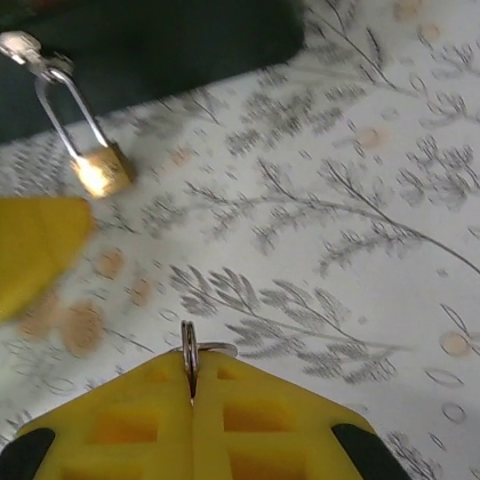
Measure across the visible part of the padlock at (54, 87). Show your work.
Physical size ≈ 9.1 cm
Edge pixels: (19, 32), (118, 189)
Size in pixels = √((118 - 19)² + (189 - 32)²) = 186 px
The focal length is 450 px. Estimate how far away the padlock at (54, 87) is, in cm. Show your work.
Distance = focal length × physical size / size in pixels = 450 × 9.1 / 186 = 22.0 cm
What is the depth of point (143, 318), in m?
0.22
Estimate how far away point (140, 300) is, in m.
0.23
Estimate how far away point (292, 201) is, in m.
0.20
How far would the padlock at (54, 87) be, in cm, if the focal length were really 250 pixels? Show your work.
Distance = focal length × physical size / size in pixels = 250 × 9.1 / 186 = 12.2 cm
